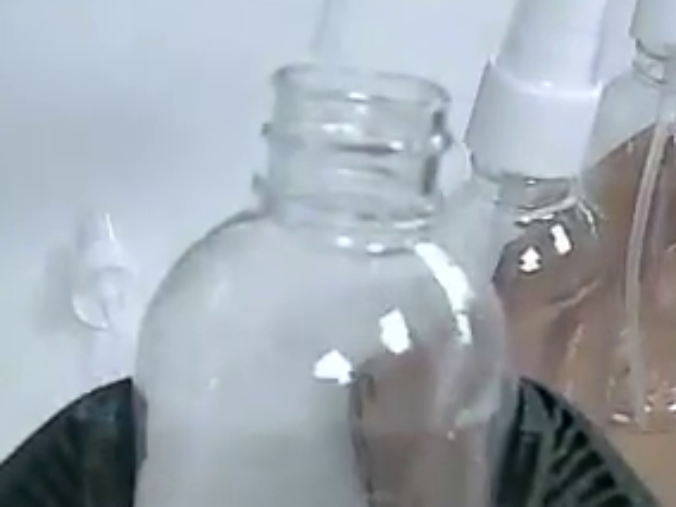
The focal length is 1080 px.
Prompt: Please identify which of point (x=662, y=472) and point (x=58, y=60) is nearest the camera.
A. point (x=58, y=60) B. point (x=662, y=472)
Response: B

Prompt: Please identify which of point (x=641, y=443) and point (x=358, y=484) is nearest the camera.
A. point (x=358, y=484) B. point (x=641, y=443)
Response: A

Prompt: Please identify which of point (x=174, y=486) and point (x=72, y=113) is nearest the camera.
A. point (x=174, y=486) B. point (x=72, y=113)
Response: A

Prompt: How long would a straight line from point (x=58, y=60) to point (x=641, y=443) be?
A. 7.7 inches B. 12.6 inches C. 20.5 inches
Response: B

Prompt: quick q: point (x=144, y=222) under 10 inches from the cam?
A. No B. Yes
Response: A

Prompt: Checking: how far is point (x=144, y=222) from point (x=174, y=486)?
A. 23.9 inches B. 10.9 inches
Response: B

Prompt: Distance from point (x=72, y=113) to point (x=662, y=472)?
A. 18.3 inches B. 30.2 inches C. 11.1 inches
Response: C

